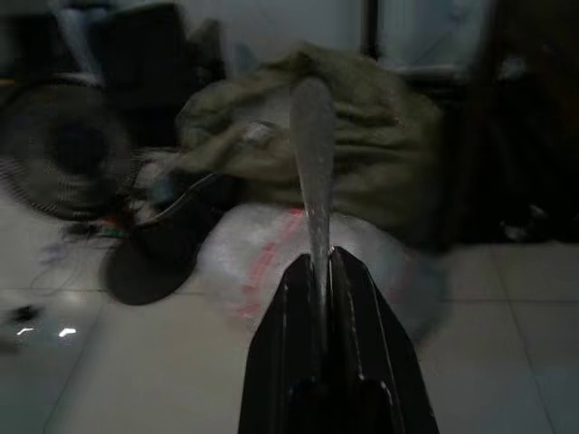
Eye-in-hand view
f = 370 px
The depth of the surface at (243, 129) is 75.6 cm.
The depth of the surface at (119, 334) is 91.7 cm.
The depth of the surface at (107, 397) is 82.7 cm.
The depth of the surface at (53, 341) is 93.3 cm.
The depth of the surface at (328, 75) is 87.3 cm.
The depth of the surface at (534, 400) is 73.4 cm.
